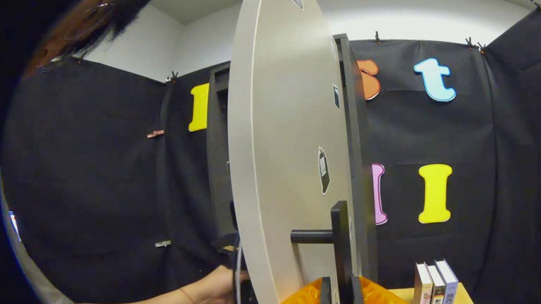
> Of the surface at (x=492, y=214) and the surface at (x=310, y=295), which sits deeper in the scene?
surface at (x=492, y=214)
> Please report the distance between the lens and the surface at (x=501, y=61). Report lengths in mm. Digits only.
521
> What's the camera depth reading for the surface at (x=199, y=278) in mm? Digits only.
1101
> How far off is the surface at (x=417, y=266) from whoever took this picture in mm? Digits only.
467
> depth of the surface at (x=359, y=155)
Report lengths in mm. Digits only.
369
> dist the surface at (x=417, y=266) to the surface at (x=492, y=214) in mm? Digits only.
569
